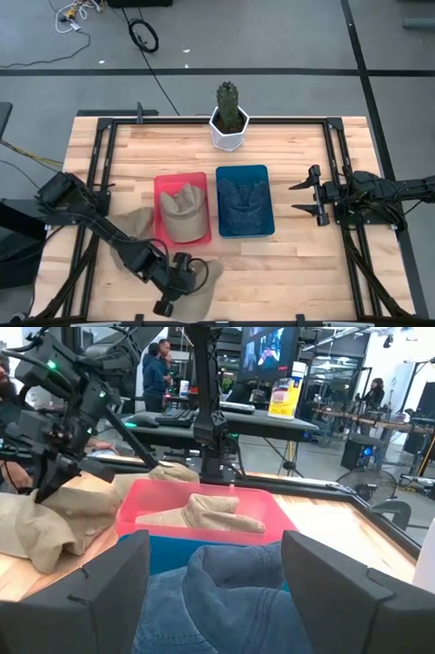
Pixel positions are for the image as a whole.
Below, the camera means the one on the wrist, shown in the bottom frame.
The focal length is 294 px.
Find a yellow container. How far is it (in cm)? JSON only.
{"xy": [288, 394], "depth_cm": 113.7}
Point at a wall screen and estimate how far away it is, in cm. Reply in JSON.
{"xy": [270, 350], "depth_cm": 115.9}
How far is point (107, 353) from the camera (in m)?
0.446
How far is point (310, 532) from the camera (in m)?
0.565
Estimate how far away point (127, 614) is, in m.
0.079
